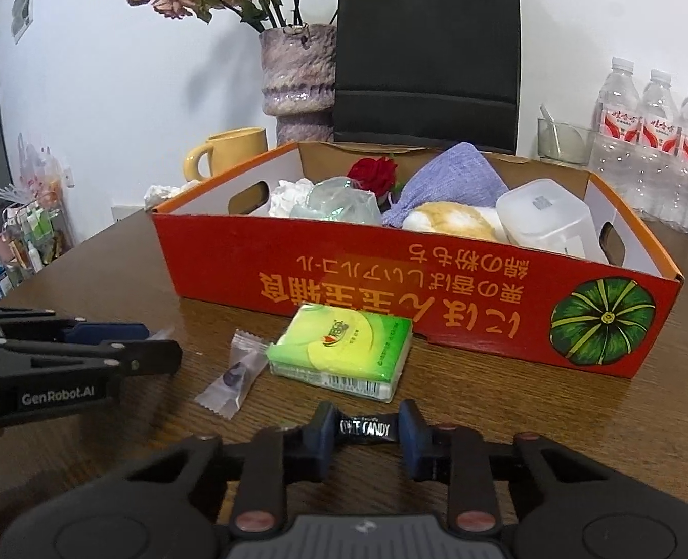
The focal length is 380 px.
depth of the spot at pixel <603, 317>
Answer:
It's roughly 15.9 centimeters from the lens.
depth of the plastic tub at <548, 220>
Answer:
It's roughly 16.4 centimeters from the lens.
depth of the black-wrapped candy at <364, 430>
Answer:
It's roughly 13.0 centimeters from the lens.
depth of the spot at pixel <513, 70>
Answer:
It's roughly 37.0 centimeters from the lens.
depth of the red cardboard box at <345, 270>
Answer:
It's roughly 20.3 centimeters from the lens.
depth of the green tissue pack at <343, 348>
Answer:
It's roughly 18.3 centimeters from the lens.
depth from camera for the spot at pixel <59, 378>
Answer:
Its depth is about 10.8 centimeters.
between the spot at pixel <540, 389> and the spot at pixel <654, 122> which is further from camera
Answer:
The spot at pixel <654, 122> is further.
